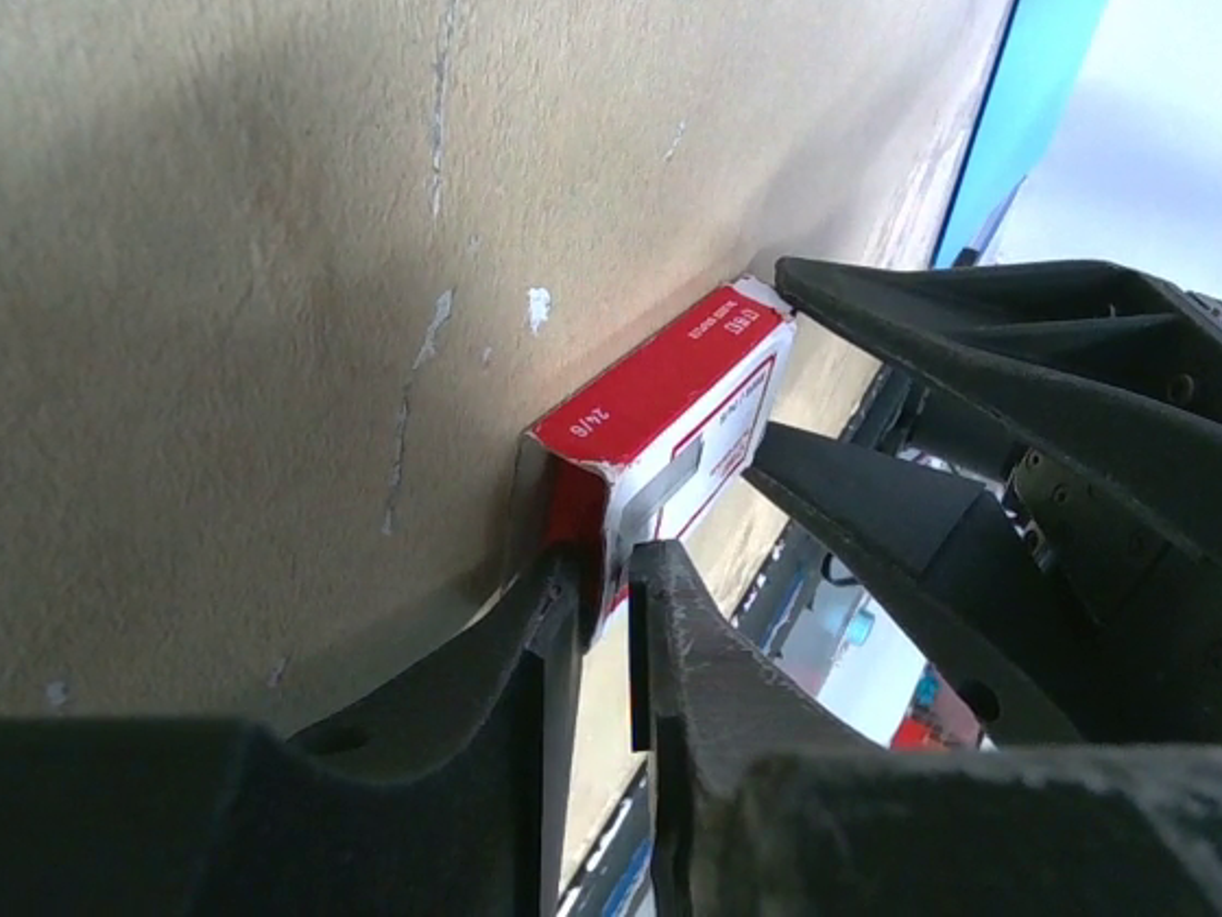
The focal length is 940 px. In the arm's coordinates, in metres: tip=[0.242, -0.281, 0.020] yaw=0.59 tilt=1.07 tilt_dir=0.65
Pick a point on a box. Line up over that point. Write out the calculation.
Box: at (638, 448)
Where the gripper would land: (545, 526)
Offset right in the picture: about 0.008 m
Offset up in the picture: about 0.019 m
Picture right, in the arm's axes = (cos(yaw), sin(yaw)) = (cos(0.59), sin(0.59)) = (0.831, 0.556)
Picture up, in the arm's axes = (-sin(yaw), cos(yaw)) = (-0.556, 0.831)
Move = offset right * picture right + offset up * picture up = 0.008 * (0.831, 0.556) + 0.019 * (-0.556, 0.831) = (-0.004, 0.020) m
Goal = tip + move = (0.242, -0.281) + (-0.004, 0.020) = (0.238, -0.261) m
Distance to move = sqrt((-0.004)^2 + 0.020^2) = 0.02040 m
Lined up before moving (within 0.02 m)? 0.02040 >= 0.02, so no
